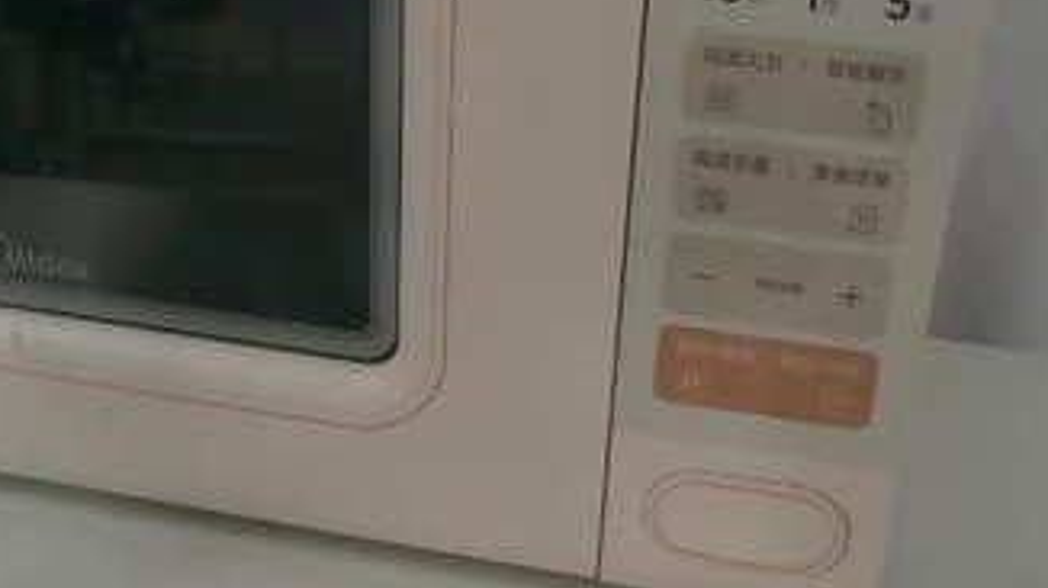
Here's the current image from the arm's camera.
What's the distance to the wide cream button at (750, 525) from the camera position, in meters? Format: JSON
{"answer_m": 0.357}
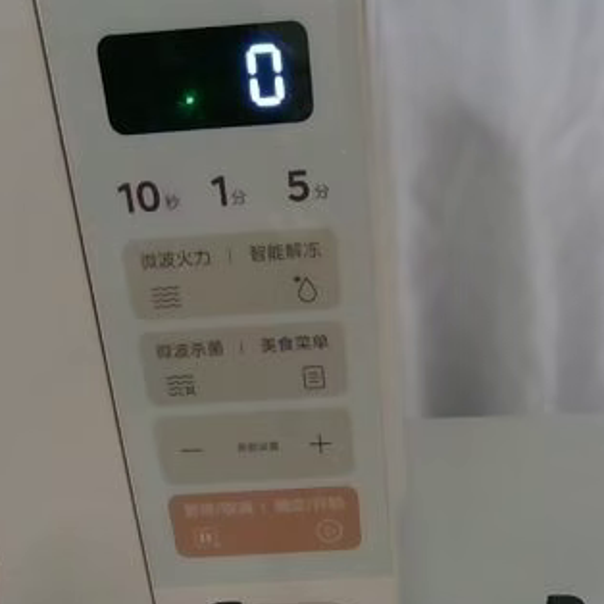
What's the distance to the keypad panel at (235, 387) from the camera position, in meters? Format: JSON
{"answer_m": 0.219}
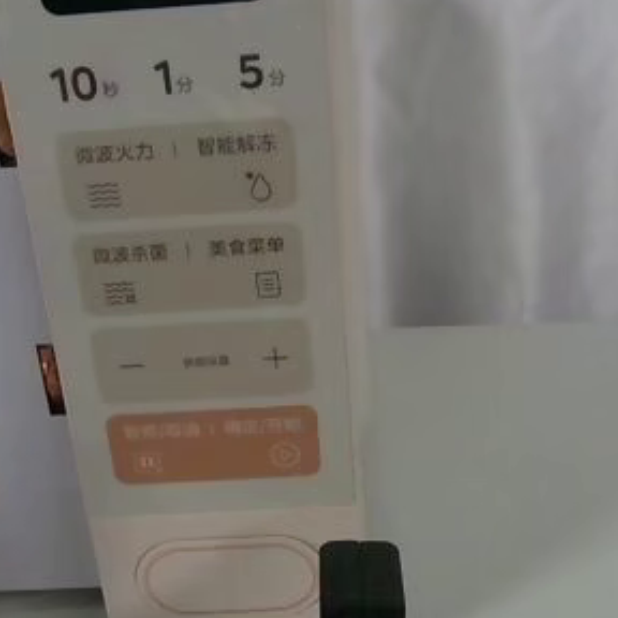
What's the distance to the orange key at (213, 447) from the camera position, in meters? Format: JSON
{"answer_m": 0.236}
